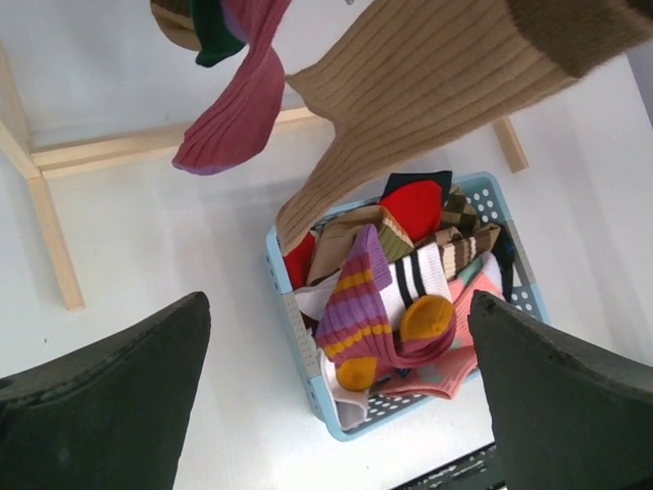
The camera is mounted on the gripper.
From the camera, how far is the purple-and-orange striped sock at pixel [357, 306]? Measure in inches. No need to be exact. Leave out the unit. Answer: 15
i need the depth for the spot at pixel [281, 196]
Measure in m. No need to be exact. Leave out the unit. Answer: 0.51
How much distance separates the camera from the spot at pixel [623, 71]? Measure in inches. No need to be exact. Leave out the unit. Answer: 32
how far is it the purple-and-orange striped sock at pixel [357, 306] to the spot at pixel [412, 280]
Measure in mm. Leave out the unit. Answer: 99
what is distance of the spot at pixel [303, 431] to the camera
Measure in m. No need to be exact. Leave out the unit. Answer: 0.46
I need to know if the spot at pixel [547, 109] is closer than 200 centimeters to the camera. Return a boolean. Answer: True
